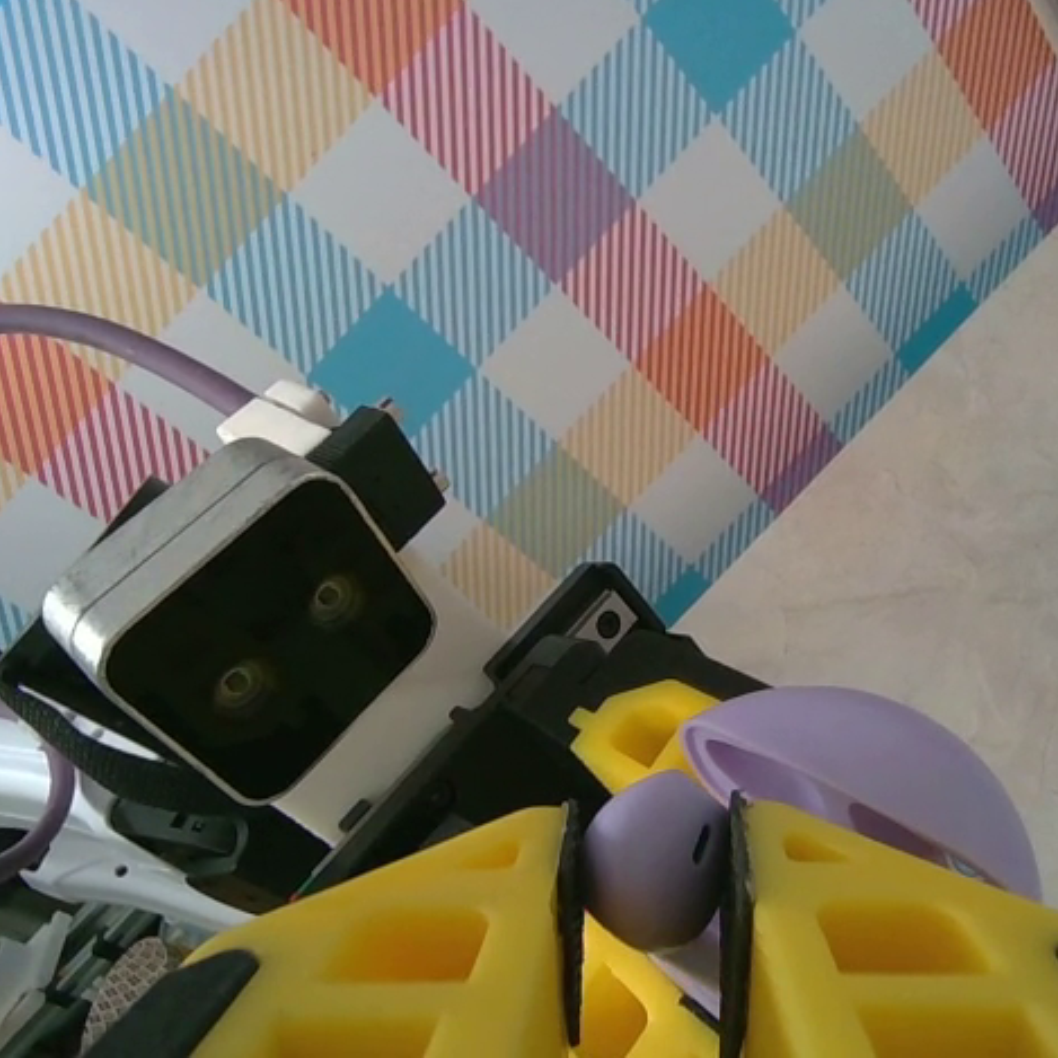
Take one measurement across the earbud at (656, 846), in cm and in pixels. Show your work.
Real size ≈ 1.6 cm
Edges: (656, 774), (656, 948)
Size in pixels = 948 - 774 = 174 px
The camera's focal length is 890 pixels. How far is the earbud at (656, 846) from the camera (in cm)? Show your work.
Distance = focal length * real size / size in pixels = 890 * 1.6 / 174 = 8.2 cm
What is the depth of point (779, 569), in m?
0.69
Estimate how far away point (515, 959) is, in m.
0.06
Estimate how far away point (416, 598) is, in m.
0.15
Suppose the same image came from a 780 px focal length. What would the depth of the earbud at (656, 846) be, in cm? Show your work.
Distance = focal length * real size / size in pixels = 780 * 1.6 / 174 = 7.2 cm
